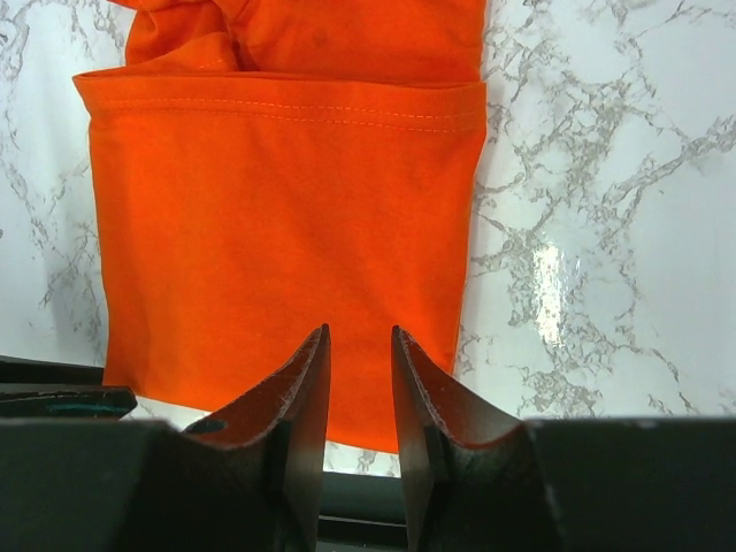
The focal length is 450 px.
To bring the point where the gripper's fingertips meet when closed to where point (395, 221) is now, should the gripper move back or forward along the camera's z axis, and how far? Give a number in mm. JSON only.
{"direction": "forward", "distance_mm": 56}

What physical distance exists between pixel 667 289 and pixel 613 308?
23 millimetres

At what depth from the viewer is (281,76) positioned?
0.201 metres

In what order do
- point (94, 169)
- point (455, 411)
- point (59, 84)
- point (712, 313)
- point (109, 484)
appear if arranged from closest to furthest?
point (109, 484), point (455, 411), point (712, 313), point (94, 169), point (59, 84)

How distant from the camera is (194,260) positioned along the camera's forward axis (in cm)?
22.8

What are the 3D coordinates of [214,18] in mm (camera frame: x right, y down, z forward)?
(-73, -125, 215)

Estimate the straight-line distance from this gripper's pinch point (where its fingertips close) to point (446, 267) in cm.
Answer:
7.4

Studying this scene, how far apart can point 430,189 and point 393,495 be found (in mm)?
160

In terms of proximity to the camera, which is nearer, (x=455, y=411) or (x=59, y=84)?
(x=455, y=411)

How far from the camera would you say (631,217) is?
0.638ft

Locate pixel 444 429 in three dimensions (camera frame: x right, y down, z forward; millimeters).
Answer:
(12, 24, 71)

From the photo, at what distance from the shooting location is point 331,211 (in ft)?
0.688

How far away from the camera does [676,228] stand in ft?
0.625

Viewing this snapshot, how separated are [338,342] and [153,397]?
115 mm

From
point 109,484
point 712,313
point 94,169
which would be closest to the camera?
point 109,484

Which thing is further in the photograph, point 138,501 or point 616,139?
point 616,139

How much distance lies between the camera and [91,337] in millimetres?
275

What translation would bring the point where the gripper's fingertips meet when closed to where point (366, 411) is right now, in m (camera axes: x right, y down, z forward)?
(0.002, 0.045, 0.071)

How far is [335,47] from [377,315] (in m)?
0.125

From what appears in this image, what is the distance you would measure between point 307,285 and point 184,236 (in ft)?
0.227

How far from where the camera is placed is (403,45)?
197mm

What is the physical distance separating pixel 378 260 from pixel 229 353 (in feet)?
0.298

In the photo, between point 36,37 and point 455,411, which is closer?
point 455,411

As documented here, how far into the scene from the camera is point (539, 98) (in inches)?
7.83

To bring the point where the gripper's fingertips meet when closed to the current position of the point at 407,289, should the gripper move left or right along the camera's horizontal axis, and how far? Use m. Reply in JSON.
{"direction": "right", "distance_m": 0.022}

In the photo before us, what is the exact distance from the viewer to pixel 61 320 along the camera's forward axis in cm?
27.9

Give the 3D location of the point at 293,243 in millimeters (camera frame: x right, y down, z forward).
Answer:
(-34, -16, 216)
